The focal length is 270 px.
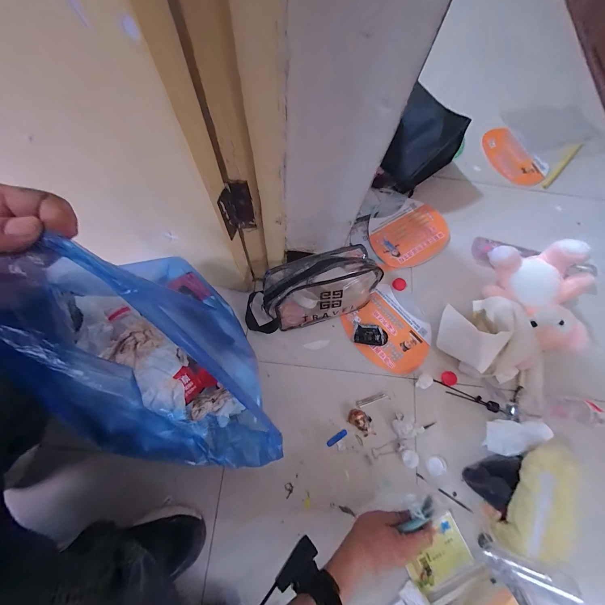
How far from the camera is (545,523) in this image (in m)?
0.433

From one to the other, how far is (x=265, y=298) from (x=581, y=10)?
1.370 m

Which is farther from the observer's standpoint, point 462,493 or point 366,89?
point 462,493

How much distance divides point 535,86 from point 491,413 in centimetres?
98.4

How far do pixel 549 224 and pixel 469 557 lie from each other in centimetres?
77.4

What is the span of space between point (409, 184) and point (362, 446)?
2.109ft

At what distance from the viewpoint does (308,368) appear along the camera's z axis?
1.969 ft

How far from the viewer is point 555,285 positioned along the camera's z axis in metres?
0.581

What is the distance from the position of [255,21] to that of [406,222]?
0.579m

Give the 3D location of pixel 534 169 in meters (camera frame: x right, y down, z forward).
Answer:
(0.638, -0.366, 0.740)

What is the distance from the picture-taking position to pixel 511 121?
33.07 inches

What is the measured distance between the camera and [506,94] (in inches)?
32.59

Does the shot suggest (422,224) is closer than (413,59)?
No

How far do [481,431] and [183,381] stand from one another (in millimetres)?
585

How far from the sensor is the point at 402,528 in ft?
1.366

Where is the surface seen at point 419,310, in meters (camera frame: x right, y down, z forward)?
(0.279, 0.020, 0.643)

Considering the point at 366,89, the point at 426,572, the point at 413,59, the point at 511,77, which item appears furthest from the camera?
the point at 511,77

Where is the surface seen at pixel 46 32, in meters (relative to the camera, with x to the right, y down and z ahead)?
(-0.185, -0.195, 0.195)

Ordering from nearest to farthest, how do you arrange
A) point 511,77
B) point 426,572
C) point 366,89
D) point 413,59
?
point 413,59, point 366,89, point 426,572, point 511,77

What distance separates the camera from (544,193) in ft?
2.401

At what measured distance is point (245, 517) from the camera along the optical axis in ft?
1.648

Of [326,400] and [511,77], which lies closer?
[326,400]

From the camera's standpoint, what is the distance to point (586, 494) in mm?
723
